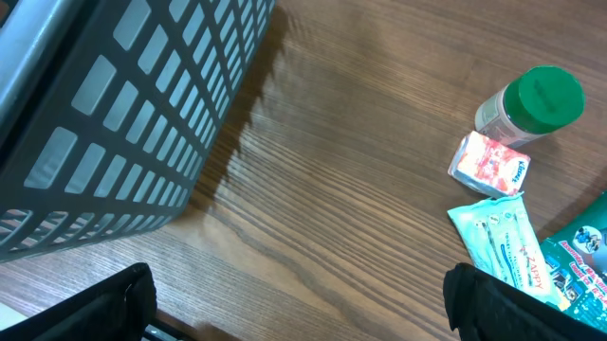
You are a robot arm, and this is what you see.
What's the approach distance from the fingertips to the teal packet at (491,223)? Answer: 20.0cm
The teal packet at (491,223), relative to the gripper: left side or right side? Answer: Right
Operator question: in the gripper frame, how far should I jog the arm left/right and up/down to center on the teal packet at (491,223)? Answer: 20.2cm right, then 12.2cm down
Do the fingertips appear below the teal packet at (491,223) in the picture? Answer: Yes
